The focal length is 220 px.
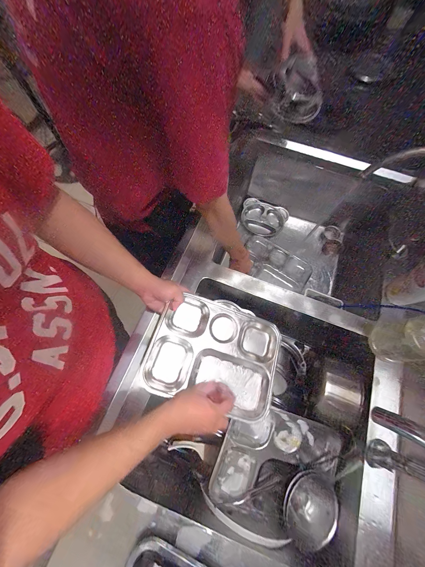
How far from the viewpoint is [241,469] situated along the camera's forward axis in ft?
1.710

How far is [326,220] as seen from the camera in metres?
0.993

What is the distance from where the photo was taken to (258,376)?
0.523 m

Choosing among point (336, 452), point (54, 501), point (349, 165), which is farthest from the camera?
point (349, 165)

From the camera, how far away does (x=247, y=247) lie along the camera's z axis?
36.79 inches

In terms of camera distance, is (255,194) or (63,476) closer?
(63,476)

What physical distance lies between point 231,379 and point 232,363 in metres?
0.036

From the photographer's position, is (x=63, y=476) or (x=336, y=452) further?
(x=336, y=452)

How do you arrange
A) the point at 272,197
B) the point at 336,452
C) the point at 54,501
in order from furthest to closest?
the point at 272,197 → the point at 336,452 → the point at 54,501

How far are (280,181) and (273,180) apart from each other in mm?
30

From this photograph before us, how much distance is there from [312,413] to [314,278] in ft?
1.741

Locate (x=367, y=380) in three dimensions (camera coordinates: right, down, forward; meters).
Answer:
(0.402, 0.252, 0.569)

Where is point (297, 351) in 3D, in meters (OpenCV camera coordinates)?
(0.248, 0.199, 0.635)

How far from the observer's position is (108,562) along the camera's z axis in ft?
1.350

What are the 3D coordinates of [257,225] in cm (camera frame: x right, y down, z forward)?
(20.1, -25.7, 96.8)

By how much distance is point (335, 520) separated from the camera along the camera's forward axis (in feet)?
1.559

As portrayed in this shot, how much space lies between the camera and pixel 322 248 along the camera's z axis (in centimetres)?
95.1

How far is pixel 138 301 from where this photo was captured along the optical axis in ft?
2.216

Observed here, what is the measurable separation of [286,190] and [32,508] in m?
1.150

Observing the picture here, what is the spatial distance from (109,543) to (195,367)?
13.78 inches

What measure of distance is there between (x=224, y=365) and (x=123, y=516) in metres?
0.346

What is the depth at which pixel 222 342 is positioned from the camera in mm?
531

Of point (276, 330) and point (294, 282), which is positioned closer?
point (276, 330)
